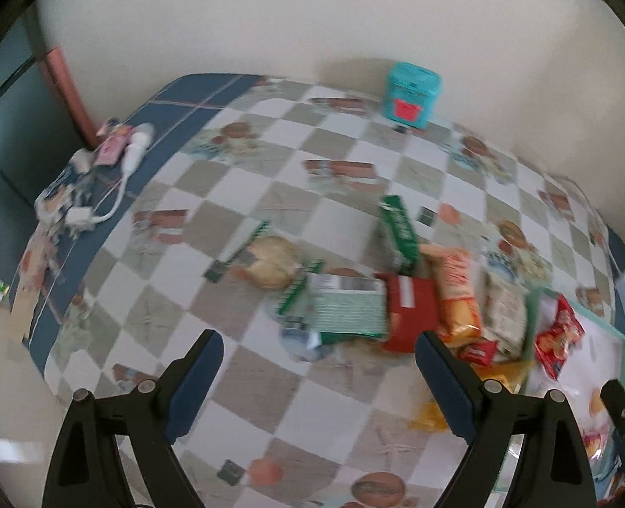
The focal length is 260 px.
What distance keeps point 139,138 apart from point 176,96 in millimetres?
201

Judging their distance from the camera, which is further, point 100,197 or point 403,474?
point 100,197

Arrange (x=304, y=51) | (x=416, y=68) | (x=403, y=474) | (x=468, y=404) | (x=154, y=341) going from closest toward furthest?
(x=468, y=404) → (x=403, y=474) → (x=154, y=341) → (x=416, y=68) → (x=304, y=51)

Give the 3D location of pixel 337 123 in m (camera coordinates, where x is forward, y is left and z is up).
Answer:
(0.363, -0.037, 0.200)

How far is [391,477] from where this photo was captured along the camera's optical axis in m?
0.158

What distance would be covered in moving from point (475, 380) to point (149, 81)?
95.9cm

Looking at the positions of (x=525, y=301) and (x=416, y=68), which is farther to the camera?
(x=416, y=68)

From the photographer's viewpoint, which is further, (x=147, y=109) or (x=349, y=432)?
(x=147, y=109)

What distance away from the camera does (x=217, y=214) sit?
0.287 m

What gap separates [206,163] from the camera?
32.8cm

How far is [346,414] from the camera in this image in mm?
190

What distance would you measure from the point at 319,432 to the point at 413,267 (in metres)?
0.172

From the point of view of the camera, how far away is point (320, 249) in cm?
26.4

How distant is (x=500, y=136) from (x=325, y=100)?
32.5cm

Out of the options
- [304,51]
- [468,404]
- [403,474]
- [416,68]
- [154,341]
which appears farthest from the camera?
[304,51]

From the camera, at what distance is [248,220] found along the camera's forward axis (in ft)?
0.924

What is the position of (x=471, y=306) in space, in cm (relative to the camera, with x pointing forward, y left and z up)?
(20.0, -14.4, -4.6)

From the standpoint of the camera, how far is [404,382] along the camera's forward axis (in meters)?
0.201

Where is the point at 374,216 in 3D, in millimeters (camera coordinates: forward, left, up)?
(281, -69, 42)

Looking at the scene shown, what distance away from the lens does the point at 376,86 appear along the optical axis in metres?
0.393

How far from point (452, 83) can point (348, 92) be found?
190mm

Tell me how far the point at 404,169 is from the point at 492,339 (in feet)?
0.767

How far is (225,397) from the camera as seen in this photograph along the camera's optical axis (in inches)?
7.75
